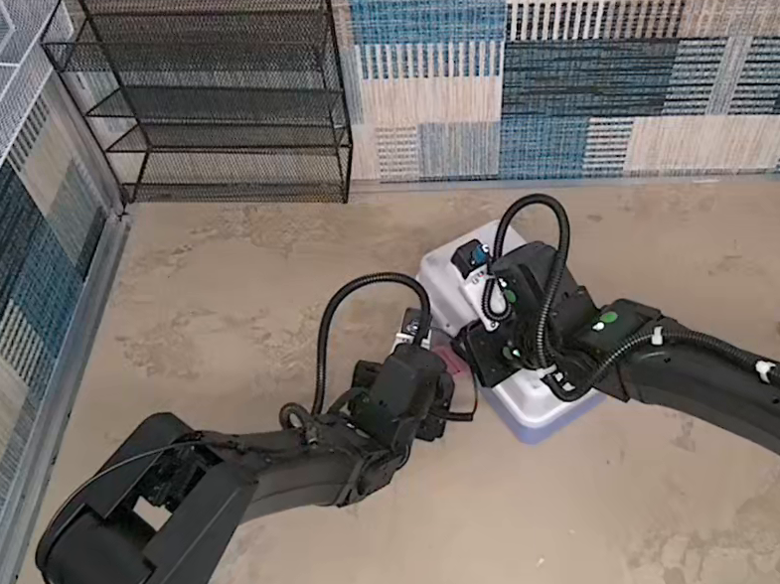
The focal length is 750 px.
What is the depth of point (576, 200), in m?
1.23
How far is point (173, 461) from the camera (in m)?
0.53
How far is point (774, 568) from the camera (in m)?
0.85
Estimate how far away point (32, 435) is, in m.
1.02
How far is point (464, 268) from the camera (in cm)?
79.8
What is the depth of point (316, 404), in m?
0.77
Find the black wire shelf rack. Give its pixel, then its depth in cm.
(198, 89), 112.6 cm
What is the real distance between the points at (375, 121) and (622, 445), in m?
0.60
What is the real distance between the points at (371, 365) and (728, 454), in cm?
46.0
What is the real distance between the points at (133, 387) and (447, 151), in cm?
59.1
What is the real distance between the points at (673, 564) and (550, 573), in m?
0.14
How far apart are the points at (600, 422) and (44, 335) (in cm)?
77.4
